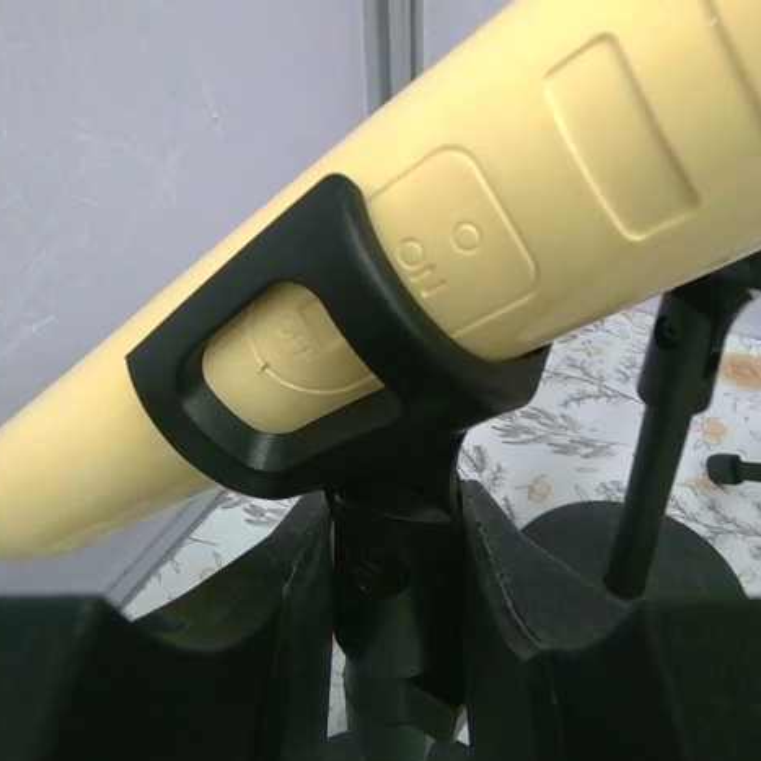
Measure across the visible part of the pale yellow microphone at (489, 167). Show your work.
Physical size ≈ 3.3 cm
Edge pixels: (446, 55), (555, 337)
Size in pixels = √((555 - 446)² + (337 - 55)²) = 302 px
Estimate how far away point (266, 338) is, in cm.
8.6
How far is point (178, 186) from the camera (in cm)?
34.2
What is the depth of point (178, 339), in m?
0.089
